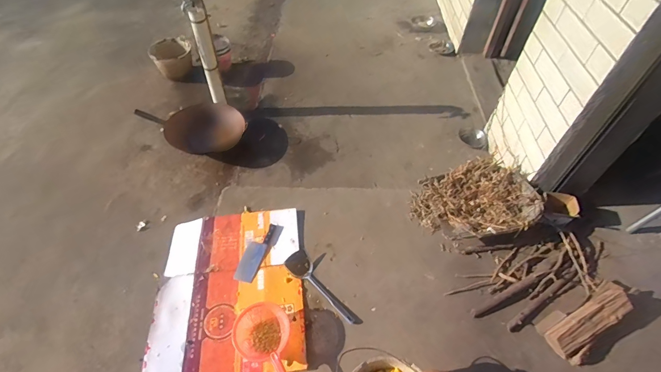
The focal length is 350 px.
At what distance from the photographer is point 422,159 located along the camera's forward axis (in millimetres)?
2174

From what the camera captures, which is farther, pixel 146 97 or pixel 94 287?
pixel 146 97

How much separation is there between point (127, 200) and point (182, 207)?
327mm

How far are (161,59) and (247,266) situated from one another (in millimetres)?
1872

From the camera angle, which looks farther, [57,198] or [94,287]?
[57,198]

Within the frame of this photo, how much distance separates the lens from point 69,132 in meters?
2.205

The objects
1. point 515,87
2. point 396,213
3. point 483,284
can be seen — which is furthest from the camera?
point 515,87

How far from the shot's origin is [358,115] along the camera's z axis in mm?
2333

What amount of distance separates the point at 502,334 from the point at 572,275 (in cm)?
43.7

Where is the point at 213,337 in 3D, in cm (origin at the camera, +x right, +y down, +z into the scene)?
(-43.7, 56.7, 130.7)

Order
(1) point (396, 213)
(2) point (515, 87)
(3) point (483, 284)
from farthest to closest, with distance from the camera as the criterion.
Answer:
(2) point (515, 87) > (1) point (396, 213) > (3) point (483, 284)

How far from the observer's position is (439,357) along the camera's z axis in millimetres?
1264

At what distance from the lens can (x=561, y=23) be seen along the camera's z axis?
153.0 centimetres

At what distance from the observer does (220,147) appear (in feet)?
6.876

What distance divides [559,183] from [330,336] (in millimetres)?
1258

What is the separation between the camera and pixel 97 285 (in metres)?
1.534

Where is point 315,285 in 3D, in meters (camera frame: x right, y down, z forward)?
(-0.062, 0.411, 1.451)

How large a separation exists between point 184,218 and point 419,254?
45.70 inches

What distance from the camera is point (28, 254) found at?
1648 mm

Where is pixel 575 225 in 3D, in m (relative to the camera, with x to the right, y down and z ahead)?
(1.156, 0.184, 1.646)

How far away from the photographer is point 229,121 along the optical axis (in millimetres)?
2106

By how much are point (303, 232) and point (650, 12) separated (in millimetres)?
1450

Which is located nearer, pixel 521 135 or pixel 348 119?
pixel 521 135
